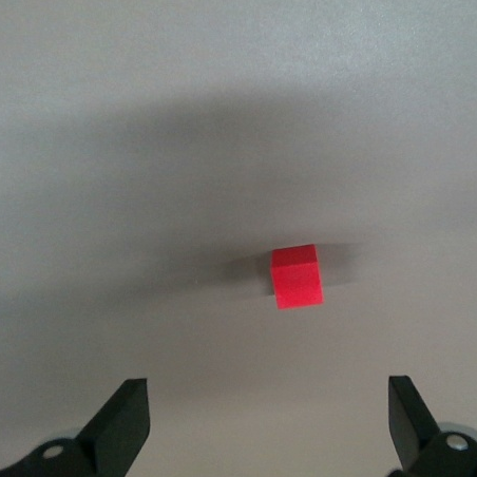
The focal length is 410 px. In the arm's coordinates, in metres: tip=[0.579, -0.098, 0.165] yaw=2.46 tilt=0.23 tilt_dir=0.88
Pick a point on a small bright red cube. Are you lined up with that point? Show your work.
Small bright red cube: pixel (294, 266)
Going straight down, the gripper lands at: (280, 236)
Gap right in the picture ~ 0.012 m
Gap up in the picture ~ -0.011 m
Picture right, in the arm's axes = (cos(yaw), sin(yaw)) = (cos(2.46), sin(2.46)) = (-0.777, 0.630)
Picture up, in the arm's axes = (-sin(yaw), cos(yaw)) = (-0.630, -0.777)
Move = gap right * picture right + gap up * picture up = 0.012 * (-0.777, 0.630) + (-0.011) * (-0.630, -0.777) = (-0.002, 0.016) m
Target = tip + move = (0.579, -0.098) + (-0.002, 0.016) = (0.577, -0.082) m
Length of the move = sqrt((-0.002)**2 + 0.016**2) = 0.016 m
Lined up (within 0.02 m)? 0.016 < 0.02, so yes
